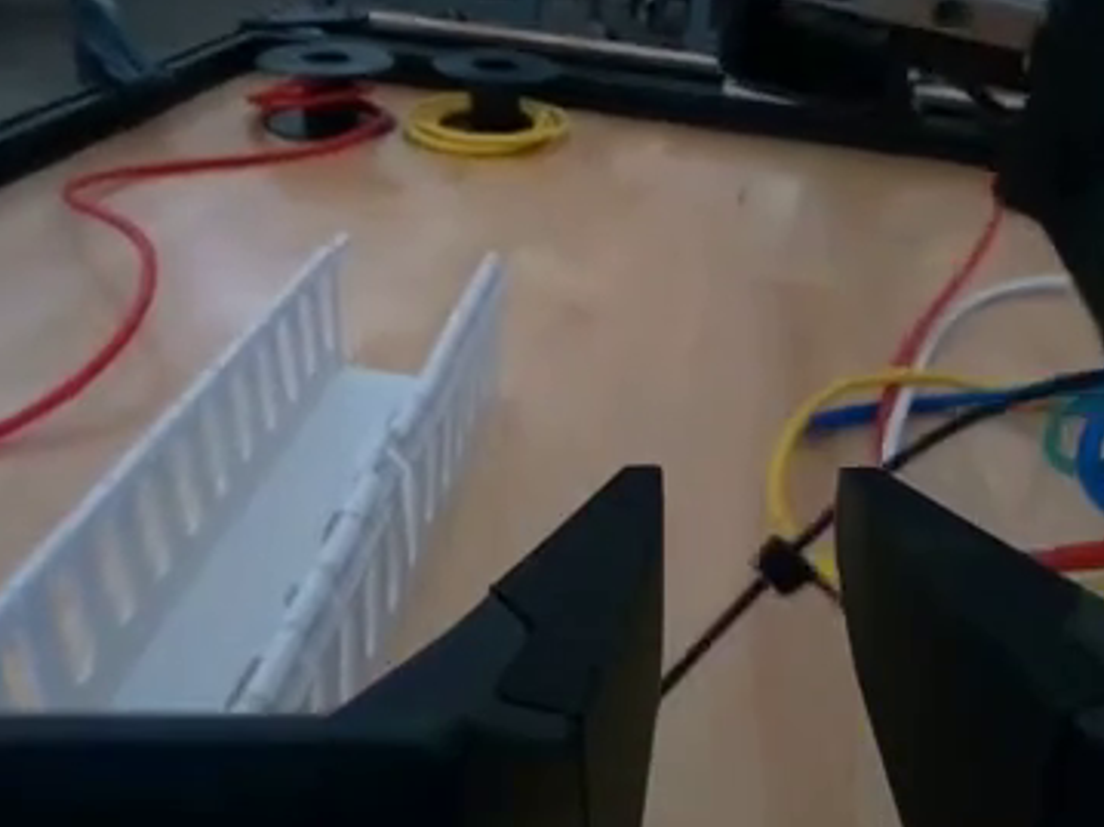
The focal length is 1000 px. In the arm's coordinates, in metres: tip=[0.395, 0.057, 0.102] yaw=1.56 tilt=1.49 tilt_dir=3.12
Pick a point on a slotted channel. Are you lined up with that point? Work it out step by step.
Slotted channel: at (262, 502)
Going straight down, the gripper lands: below the picture
Offset right in the picture ≈ -0.104 m
Offset up in the picture ≈ 0.120 m
Picture right, in the arm's axes = (cos(yaw), sin(yaw)) = (cos(1.56), sin(1.56)) = (0.011, 1.000)
Picture up, in the arm's axes = (-sin(yaw), cos(yaw)) = (-1.000, 0.011)
Move = offset right * picture right + offset up * picture up = -0.104 * (0.011, 1.000) + 0.120 * (-1.000, 0.011) = (-0.121, -0.103) m
Goal = tip + move = (0.395, 0.057) + (-0.121, -0.103) = (0.274, -0.046) m
Length of the move = sqrt((-0.121)^2 + (-0.103)^2) = 0.159 m
Lined up (within 0.02 m)? 0.159 >= 0.02, so no
